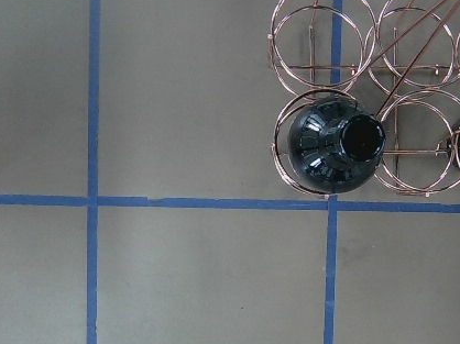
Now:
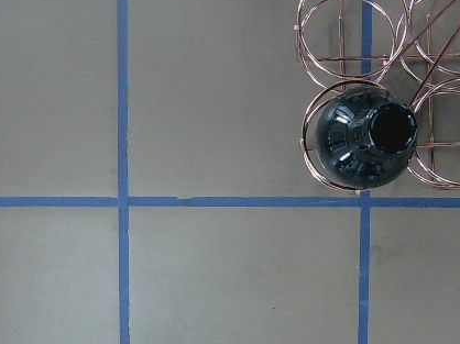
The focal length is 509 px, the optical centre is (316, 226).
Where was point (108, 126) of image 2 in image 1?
[78, 126]
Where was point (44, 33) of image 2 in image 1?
[14, 30]
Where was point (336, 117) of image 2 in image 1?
[307, 124]
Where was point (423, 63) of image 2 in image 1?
[389, 74]
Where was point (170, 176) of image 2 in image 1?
[140, 177]
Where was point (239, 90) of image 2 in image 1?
[211, 94]
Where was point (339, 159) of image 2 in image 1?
[310, 165]
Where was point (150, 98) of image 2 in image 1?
[121, 99]
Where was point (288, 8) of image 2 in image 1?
[260, 15]
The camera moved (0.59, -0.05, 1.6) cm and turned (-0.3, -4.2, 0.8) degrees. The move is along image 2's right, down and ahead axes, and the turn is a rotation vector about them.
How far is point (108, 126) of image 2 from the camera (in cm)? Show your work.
Match in image 1: (78, 126)
Lens distortion: small
With the camera's turn undone = (78, 126) rotated by (0.3, 4.2, -0.8) degrees = (120, 129)
Parallax in x = 120 - 108 = 12 px
Pixels from centre = 120 - 316 = -196 px
Depth = (focal length * move right - pixels from centre * move ahead) / parallax = (509 * 0.59 - (-196) * 1.6) / 12 = (300.31 - (-313.6)) / 12 = 613.91 / 12 = 51.2 cm
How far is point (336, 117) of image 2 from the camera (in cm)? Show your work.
Match in image 1: (307, 124)
Lens distortion: small
With the camera's turn undone = (307, 124) rotated by (0.3, 4.2, -0.8) degrees = (343, 121)
Parallax in x = 343 - 336 = 7 px, too small to triangulate
Depth by eye ≈ 34.9 cm
